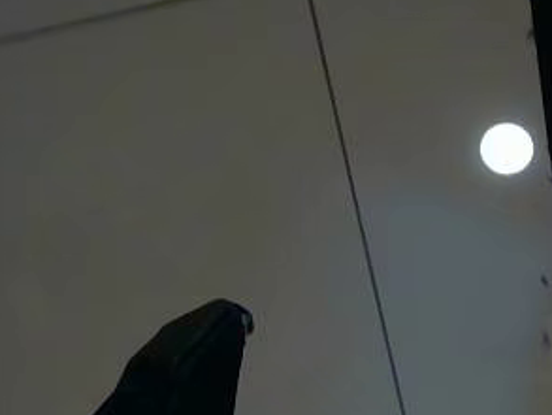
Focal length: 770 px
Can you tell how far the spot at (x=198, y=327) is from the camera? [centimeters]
10.3 centimeters

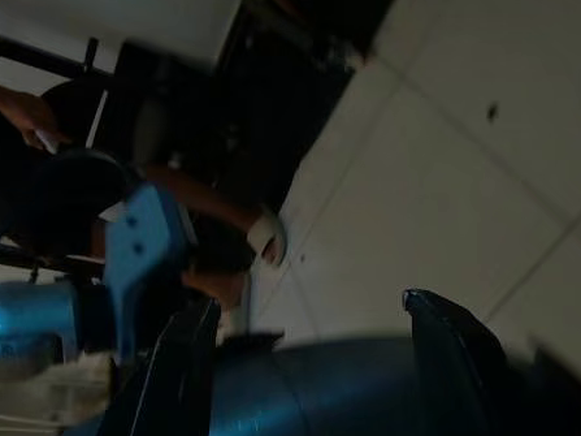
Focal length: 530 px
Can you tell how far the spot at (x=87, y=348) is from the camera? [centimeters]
32.1 centimeters

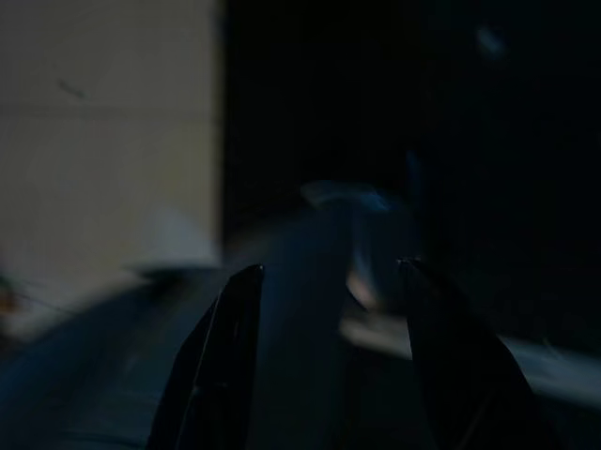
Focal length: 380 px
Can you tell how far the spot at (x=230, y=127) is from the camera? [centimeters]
79.9 centimeters

